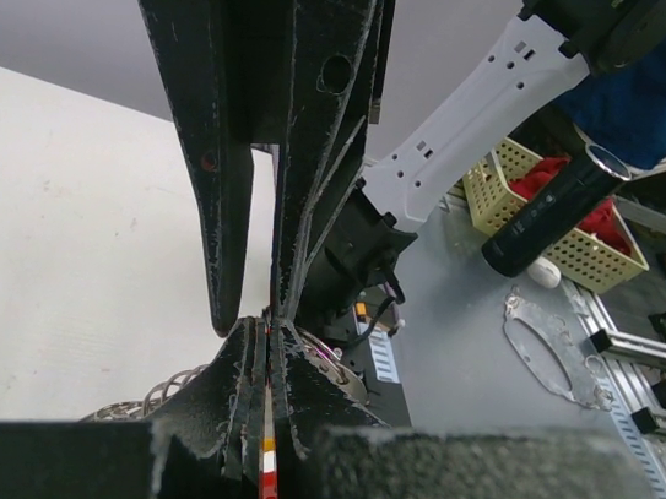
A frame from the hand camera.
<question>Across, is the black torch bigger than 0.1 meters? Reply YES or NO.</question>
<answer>NO.</answer>
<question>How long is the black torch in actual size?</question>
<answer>0.216 meters.</answer>
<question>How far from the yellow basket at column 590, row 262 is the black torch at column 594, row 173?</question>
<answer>0.236 meters.</answer>
